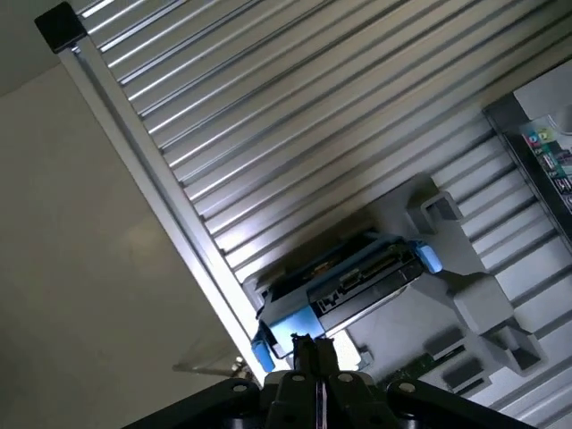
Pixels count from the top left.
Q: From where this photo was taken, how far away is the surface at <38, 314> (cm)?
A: 119.9 cm.
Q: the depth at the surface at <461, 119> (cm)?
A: 34.9 cm.
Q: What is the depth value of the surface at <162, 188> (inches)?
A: 14.3 in.
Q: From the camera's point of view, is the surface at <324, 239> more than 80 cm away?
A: No.
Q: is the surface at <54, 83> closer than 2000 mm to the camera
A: Yes.
